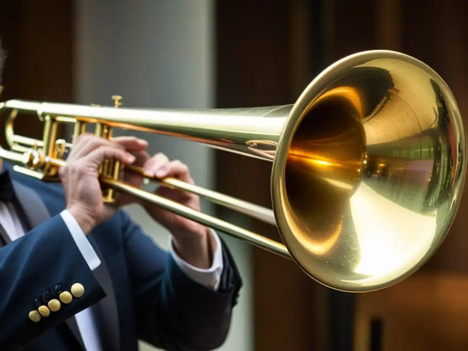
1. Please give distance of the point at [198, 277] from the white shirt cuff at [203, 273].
1.0 centimetres
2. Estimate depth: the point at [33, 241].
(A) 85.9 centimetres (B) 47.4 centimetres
A
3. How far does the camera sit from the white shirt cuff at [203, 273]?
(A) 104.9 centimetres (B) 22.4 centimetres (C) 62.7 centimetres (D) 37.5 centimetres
A
